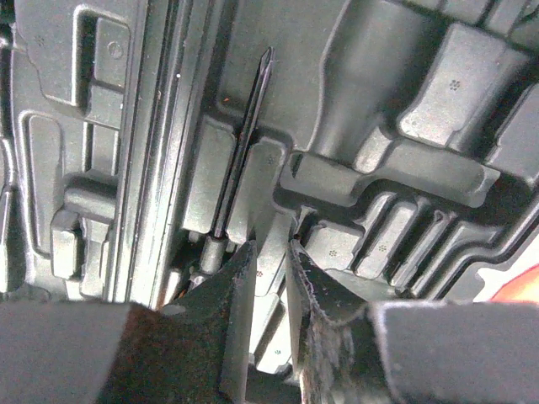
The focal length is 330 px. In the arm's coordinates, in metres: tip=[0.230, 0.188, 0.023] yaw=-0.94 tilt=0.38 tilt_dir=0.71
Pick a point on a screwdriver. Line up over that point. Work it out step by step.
Screwdriver: pixel (216, 241)
Where the gripper would land: (271, 246)
Offset right in the picture ≈ -0.025 m
Offset up in the picture ≈ 0.003 m
Picture right, in the arm's axes = (cos(yaw), sin(yaw)) = (cos(-0.94), sin(-0.94)) = (0.590, -0.808)
Picture up, in the arm's axes = (-sin(yaw), cos(yaw)) = (0.808, 0.590)
Move = offset right × picture right + offset up × picture up = -0.025 × (0.590, -0.808) + 0.003 × (0.808, 0.590) = (-0.012, 0.022) m
New position = tip + move = (0.230, 0.188) + (-0.012, 0.022) = (0.218, 0.210) m
Distance to move = √((-0.012)² + 0.022²) = 0.025 m
Lined up before the move (within 0.02 m)? 0.025 ≥ 0.02, so no
